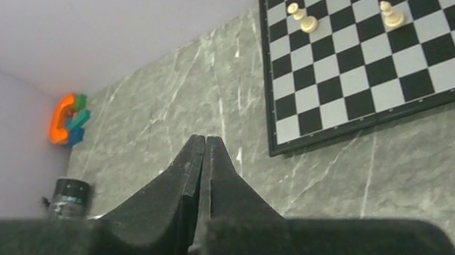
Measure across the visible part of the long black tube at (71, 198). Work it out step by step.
Physical size ≈ 7.2 cm
Edge pixels: (52, 198), (89, 198)
Size in the image = 89 - 52 = 37 px
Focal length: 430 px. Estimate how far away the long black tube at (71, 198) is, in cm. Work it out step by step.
Distance = focal length × physical size / size in the image = 430 × 7.2 / 37 = 83.7 cm
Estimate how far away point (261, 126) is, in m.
0.662
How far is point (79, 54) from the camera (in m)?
0.936
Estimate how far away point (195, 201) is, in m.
0.087
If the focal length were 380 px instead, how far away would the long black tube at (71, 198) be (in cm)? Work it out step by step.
Distance = focal length × physical size / size in the image = 380 × 7.2 / 37 = 73.9 cm
